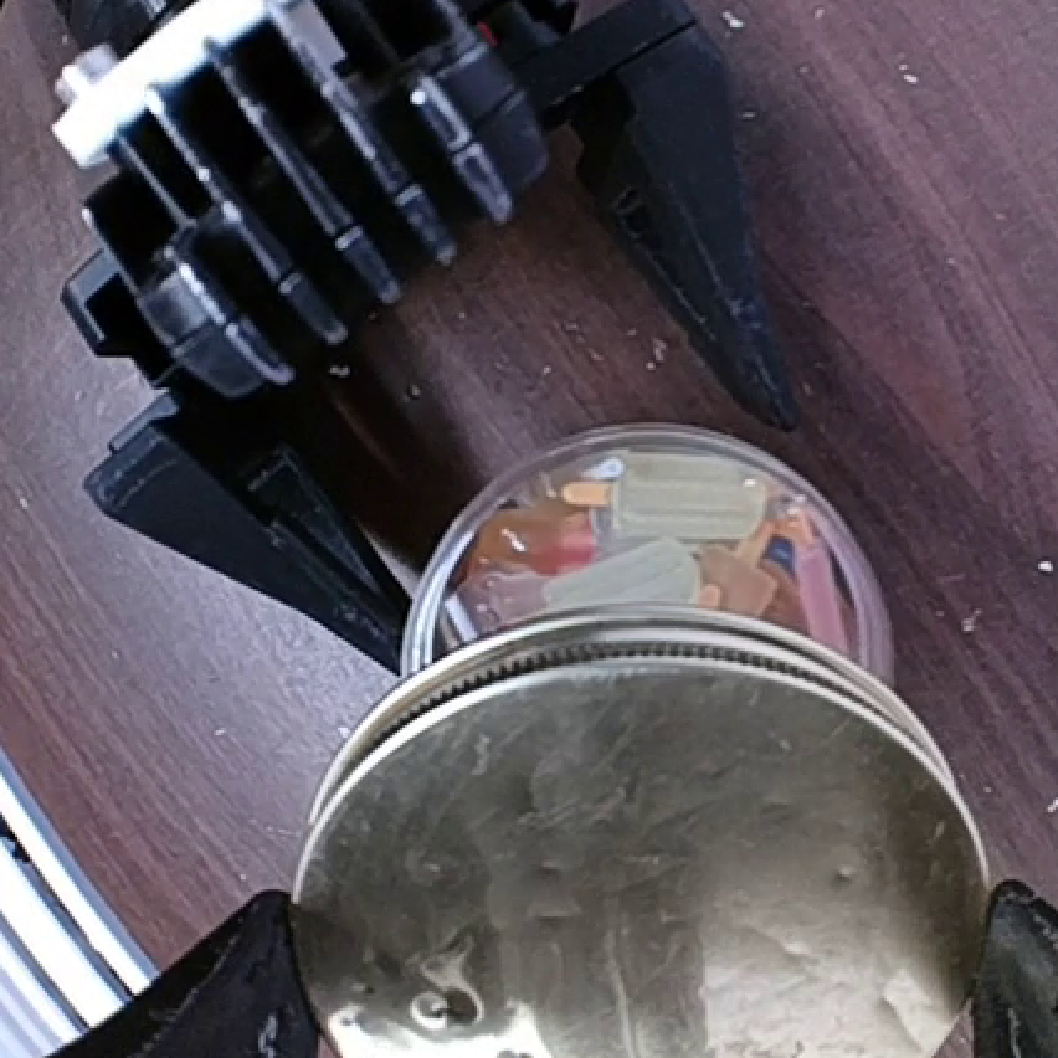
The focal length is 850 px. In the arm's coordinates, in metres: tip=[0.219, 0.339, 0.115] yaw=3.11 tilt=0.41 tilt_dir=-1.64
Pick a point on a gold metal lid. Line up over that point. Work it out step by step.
Gold metal lid: pixel (646, 853)
Where the gripper would land: (641, 944)
Error right in the image ≈ 0.000 m
Error up in the image ≈ 0.018 m
Image right, in the arm's axes = (cos(yaw), sin(yaw)) = (cos(3.11), sin(3.11)) = (-1.000, 0.032)
Image up, in the arm's axes = (-sin(yaw), cos(yaw)) = (-0.032, -1.000)
Move = error right × image right + error up × image up = 0.000 × (-1.000, 0.032) + 0.018 × (-0.032, -1.000) = (-0.001, -0.018) m
Target = tip + move = (0.219, 0.339) + (-0.001, -0.018) = (0.218, 0.321) m
Distance to move = √((-0.001)² + (-0.018)²) = 0.018 m
Lined up already (within 0.02 m)? 0.018 < 0.02, so yes
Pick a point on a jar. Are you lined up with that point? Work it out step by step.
Jar: pixel (629, 512)
Where the gripper would land: (641, 944)
Error right in the image ≈ -0.001 m
Error up in the image ≈ 0.051 m
Image right, in the arm's axes = (cos(yaw), sin(yaw)) = (cos(3.11), sin(3.11)) = (-1.000, 0.032)
Image up, in the arm's axes = (-sin(yaw), cos(yaw)) = (-0.032, -1.000)
Move = error right × image right + error up × image up = -0.001 × (-1.000, 0.032) + 0.051 × (-0.032, -1.000) = (-0.001, -0.051) m
Target = tip + move = (0.219, 0.339) + (-0.001, -0.051) = (0.218, 0.288) m
Distance to move = √((-0.001)² + (-0.051)²) = 0.051 m
Lined up (within 0.02 m)? 0.051 ≥ 0.02, so no
